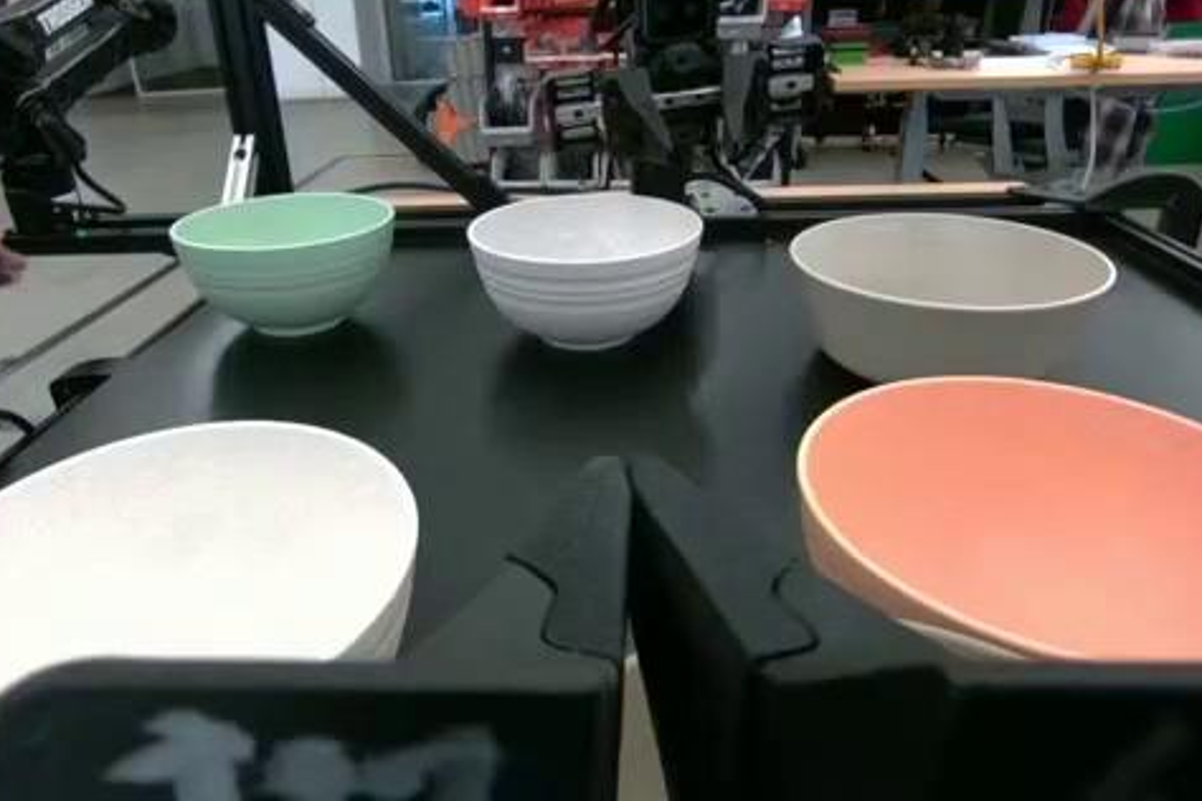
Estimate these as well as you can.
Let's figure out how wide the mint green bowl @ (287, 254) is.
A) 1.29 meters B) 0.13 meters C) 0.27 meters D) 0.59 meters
B
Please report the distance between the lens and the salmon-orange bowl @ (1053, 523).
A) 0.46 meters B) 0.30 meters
B
